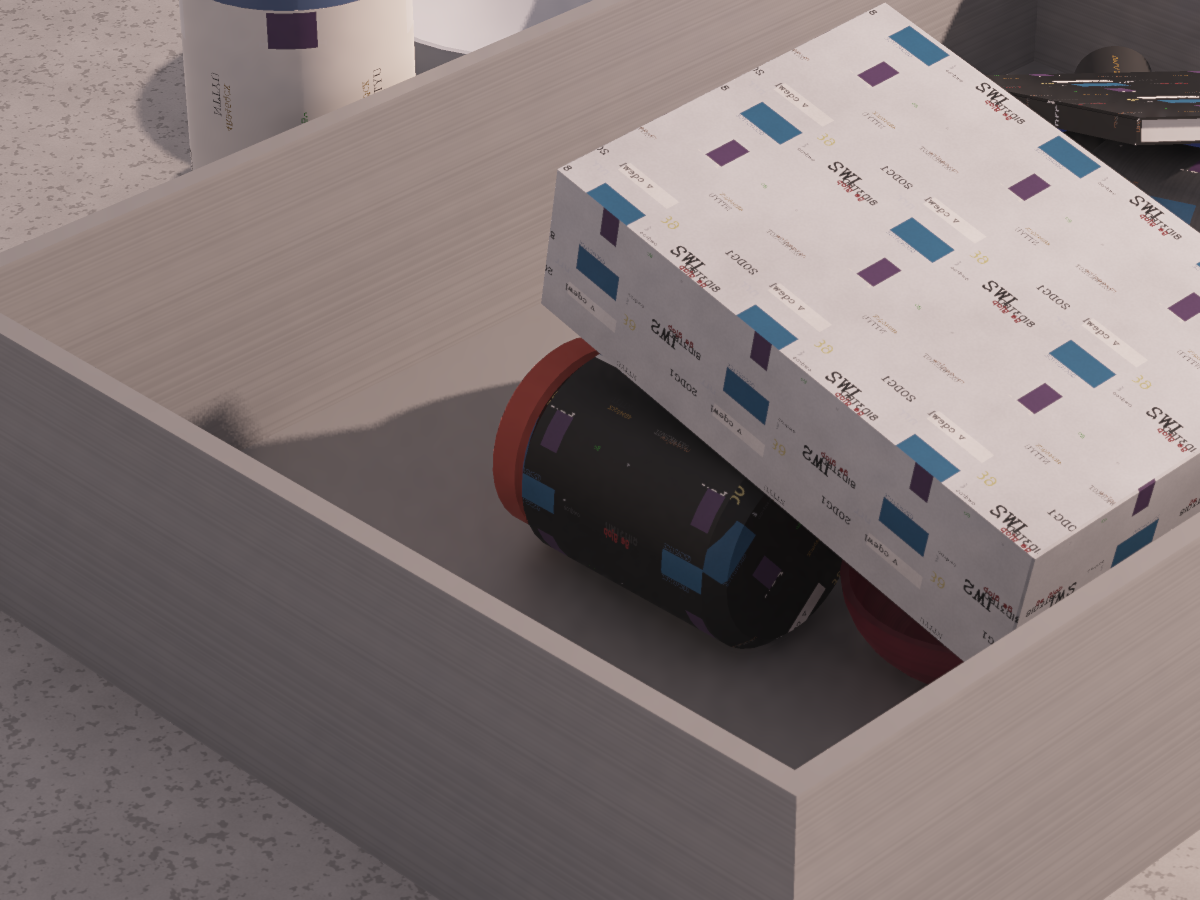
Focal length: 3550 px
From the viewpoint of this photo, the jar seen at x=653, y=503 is 1.19 metres away.
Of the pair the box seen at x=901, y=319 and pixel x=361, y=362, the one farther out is pixel x=361, y=362.
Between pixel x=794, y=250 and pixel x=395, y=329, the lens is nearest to pixel x=794, y=250.
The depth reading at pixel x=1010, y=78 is 1.43 metres.
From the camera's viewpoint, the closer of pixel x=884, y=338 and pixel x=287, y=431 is pixel x=884, y=338.
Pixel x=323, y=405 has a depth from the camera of 1.35 metres.
